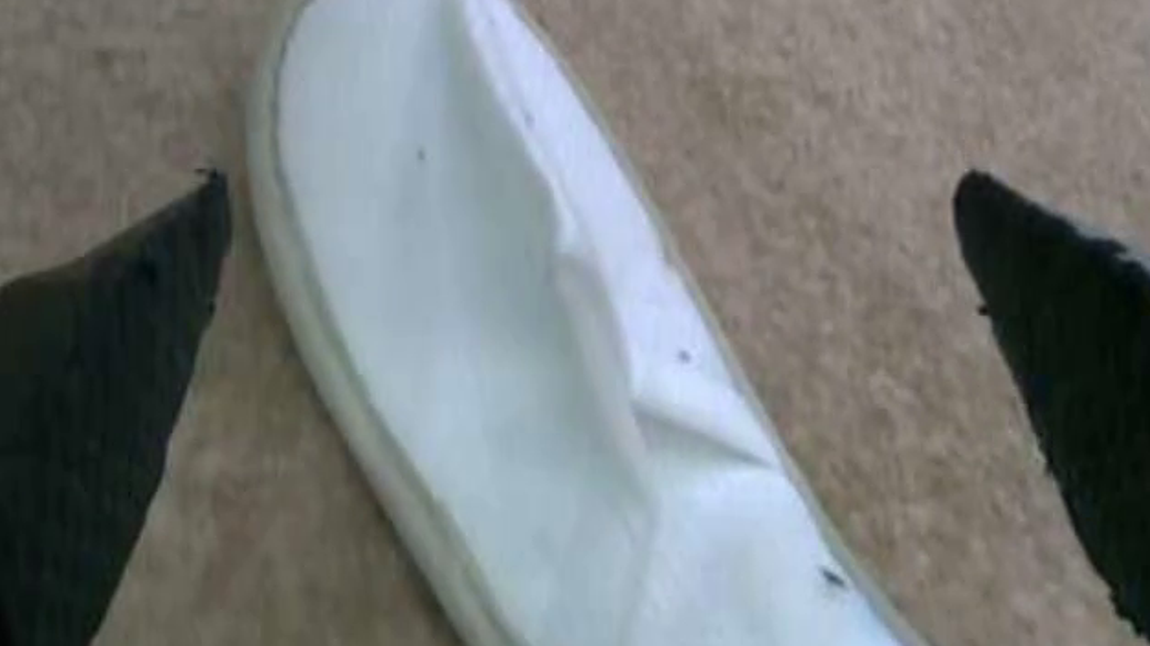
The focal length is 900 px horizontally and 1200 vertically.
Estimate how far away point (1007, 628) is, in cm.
24.9
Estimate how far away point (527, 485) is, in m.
0.207
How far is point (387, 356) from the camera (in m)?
0.217
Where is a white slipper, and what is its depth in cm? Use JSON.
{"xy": [527, 375], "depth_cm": 21.6}
